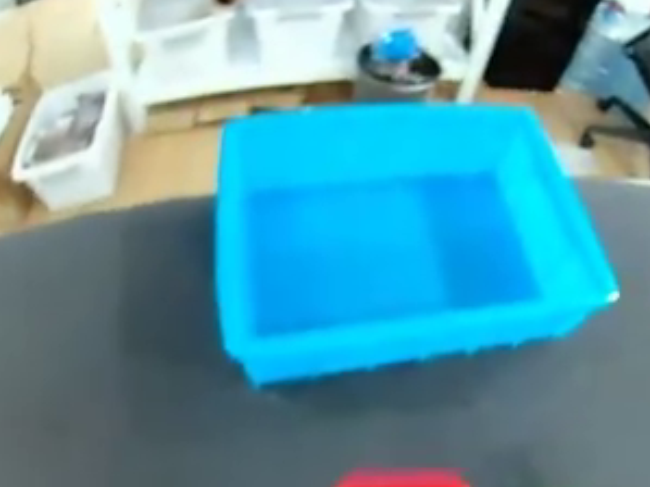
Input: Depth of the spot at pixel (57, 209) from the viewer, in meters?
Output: The spot at pixel (57, 209) appears at a camera distance of 1.324 meters.
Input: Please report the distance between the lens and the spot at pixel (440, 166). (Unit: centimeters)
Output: The z-distance from the camera to the spot at pixel (440, 166) is 35.8 centimeters.
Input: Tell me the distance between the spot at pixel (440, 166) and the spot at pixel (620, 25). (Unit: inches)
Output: Taking depth into account, the spot at pixel (440, 166) and the spot at pixel (620, 25) are 66.7 inches apart.
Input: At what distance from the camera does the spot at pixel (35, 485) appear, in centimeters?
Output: Relative to the camera, the spot at pixel (35, 485) sits at a depth of 22.9 centimeters.
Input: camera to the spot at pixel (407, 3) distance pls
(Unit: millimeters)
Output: The spot at pixel (407, 3) appears at a camera distance of 1281 millimeters.
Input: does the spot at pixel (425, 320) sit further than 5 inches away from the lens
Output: Yes
